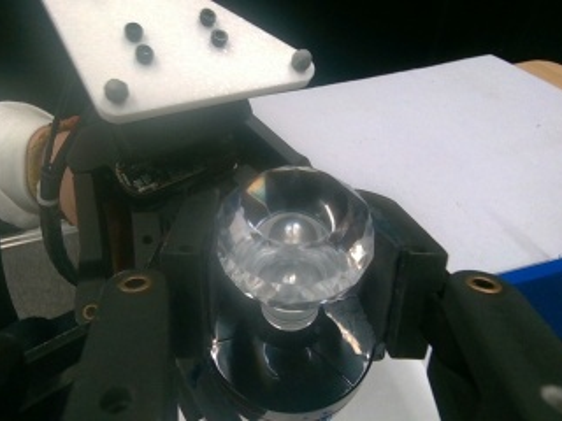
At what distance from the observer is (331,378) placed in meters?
0.089

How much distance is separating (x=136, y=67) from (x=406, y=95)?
1.351 feet

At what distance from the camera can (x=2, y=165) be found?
21.8cm

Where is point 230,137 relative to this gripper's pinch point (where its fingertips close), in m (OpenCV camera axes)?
(-0.022, -0.036, 0.041)

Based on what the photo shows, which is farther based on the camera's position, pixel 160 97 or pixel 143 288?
pixel 160 97

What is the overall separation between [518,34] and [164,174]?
145.8 centimetres

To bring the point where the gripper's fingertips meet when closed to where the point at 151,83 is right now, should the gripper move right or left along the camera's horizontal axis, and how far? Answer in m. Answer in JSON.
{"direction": "left", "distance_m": 0.036}

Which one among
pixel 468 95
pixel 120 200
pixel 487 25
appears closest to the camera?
pixel 120 200

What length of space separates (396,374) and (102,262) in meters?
0.170

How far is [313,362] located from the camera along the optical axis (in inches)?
3.59

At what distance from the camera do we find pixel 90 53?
0.313 feet

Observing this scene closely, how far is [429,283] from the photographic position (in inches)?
3.05

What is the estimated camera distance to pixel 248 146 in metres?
0.162

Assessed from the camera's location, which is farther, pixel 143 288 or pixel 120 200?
pixel 120 200

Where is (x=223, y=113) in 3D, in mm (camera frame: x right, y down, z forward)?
(-22, -38, 146)

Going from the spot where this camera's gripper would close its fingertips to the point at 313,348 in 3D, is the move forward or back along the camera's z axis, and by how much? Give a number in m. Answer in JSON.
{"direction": "back", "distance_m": 0.020}

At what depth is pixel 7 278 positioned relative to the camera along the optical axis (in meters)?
1.077

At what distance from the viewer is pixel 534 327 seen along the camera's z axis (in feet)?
0.202

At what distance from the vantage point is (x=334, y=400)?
87 mm

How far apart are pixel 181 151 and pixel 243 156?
0.029 m

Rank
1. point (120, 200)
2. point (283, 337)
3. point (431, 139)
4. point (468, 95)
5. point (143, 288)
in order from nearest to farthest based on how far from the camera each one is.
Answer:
point (143, 288) < point (283, 337) < point (120, 200) < point (431, 139) < point (468, 95)

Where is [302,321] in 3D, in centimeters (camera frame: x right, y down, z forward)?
(0.5, 2.6, 9.1)

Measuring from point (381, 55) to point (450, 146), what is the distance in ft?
3.152

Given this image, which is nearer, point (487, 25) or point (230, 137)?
point (230, 137)

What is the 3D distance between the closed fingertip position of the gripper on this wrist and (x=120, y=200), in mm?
71

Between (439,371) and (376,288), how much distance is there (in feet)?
0.069

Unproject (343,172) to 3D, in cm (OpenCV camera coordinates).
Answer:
(5.5, -3.4, 34.8)
